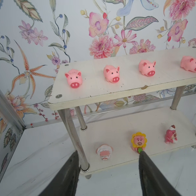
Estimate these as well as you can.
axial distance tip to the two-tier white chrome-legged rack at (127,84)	15 centimetres
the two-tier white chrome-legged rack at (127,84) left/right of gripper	Right
